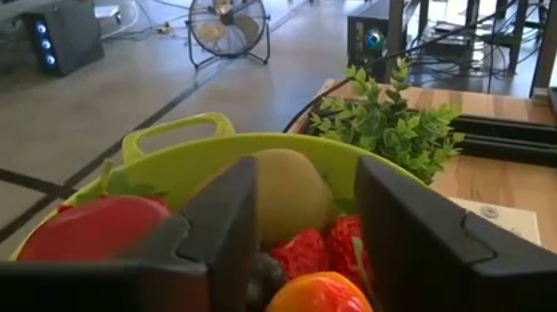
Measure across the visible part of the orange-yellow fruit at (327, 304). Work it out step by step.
True size: about 2.6 cm
Edge pixels: (269, 304), (369, 304)
Size in pixels = 369 - 269 = 100 px
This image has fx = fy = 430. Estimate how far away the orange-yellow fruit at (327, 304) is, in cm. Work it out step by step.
Distance from the camera = focal length * true size / size in pixels = 430 * 2.6 / 100 = 11.2 cm
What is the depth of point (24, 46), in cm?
350.3
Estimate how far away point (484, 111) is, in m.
0.620
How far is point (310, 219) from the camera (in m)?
0.153
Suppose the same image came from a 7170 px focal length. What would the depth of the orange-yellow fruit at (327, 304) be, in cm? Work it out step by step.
Distance from the camera = focal length * true size / size in pixels = 7170 * 2.6 / 100 = 186.4 cm
